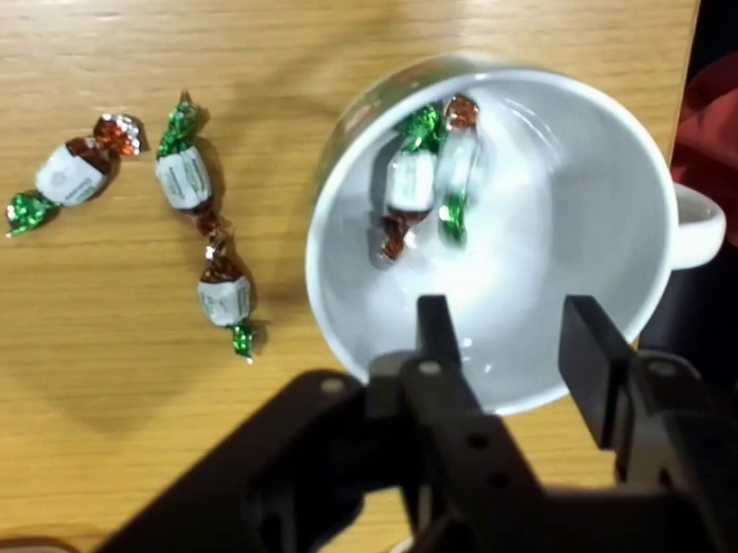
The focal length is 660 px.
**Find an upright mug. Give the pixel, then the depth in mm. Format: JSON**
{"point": [568, 184], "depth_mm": 269}

